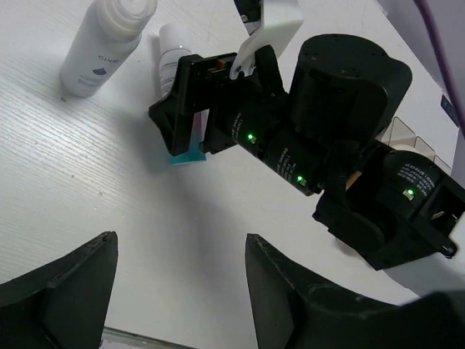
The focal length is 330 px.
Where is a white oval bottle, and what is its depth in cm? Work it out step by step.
Position in the image: (109, 32)
Edges: (79, 30), (130, 54)
Size in pixels = √((130 − 79)² + (54 − 30)²) = 56 px
Physical size ≈ 4.1 cm
Distance from the camera = focal length × physical size / size in pixels = 330 × 4.1 / 56 = 24.2 cm
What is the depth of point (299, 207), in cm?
51.9
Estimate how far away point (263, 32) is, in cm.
24.8
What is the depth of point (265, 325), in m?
0.108
